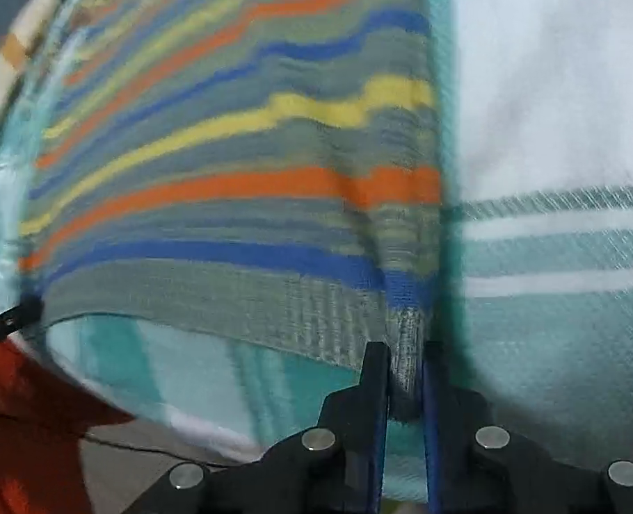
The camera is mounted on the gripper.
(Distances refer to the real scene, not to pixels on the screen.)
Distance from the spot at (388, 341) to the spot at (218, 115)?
11.8 centimeters.
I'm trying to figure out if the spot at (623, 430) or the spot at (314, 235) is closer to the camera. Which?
The spot at (623, 430).
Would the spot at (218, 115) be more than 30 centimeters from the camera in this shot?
No.
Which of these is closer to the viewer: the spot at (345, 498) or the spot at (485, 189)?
The spot at (345, 498).
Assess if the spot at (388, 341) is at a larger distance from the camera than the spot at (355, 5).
No.
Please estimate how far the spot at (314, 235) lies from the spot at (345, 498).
8.4 centimeters.
